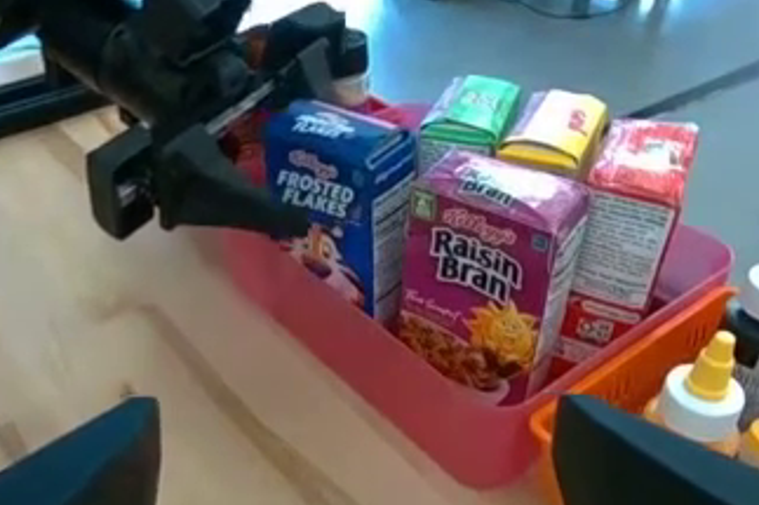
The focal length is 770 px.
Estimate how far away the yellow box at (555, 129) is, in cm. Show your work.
True size ~ 4.1 cm
Edges: (519, 120), (600, 142)
Apparent size = sqrt((600 - 519)**2 + (142 - 120)**2) = 84 px
Depth = focal length * true size / apparent size = 770 * 4.1 / 84 = 37.6 cm
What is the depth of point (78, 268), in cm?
52.5
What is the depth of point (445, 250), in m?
0.361
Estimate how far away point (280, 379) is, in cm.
43.1
